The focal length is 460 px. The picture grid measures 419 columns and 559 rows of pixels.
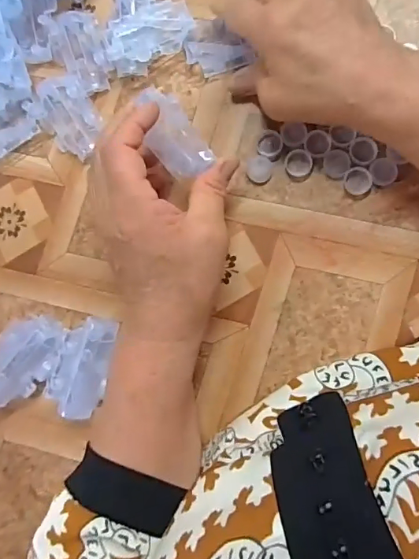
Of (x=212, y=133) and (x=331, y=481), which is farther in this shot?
(x=212, y=133)

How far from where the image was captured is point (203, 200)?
0.974ft

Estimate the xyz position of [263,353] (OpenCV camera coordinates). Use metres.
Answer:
(0.042, 0.052, 0.350)

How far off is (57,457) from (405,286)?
0.30 m

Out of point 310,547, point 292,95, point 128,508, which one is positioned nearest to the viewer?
point 310,547

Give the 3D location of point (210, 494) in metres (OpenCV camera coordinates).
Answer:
(0.002, 0.109, 0.262)

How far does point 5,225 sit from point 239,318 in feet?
0.68

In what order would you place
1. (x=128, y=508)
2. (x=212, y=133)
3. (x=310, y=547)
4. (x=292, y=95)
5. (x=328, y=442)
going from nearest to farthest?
(x=310, y=547)
(x=328, y=442)
(x=292, y=95)
(x=128, y=508)
(x=212, y=133)

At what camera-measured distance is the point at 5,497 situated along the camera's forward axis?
400 mm

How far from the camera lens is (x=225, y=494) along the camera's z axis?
0.830ft

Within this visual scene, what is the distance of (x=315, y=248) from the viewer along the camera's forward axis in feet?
1.10

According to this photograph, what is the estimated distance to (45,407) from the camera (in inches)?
15.52

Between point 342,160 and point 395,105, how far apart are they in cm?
7.6

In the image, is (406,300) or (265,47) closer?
(265,47)

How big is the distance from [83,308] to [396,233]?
24.8 centimetres

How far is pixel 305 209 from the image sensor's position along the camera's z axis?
13.24 inches

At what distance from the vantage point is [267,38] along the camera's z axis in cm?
26.2

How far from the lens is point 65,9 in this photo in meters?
0.36

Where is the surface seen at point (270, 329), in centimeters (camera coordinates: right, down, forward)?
(4.7, 3.5, 34.9)

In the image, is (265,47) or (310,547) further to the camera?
(265,47)

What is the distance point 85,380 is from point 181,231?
0.14 meters

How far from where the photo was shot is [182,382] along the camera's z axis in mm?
305

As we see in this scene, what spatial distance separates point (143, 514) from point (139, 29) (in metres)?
0.33
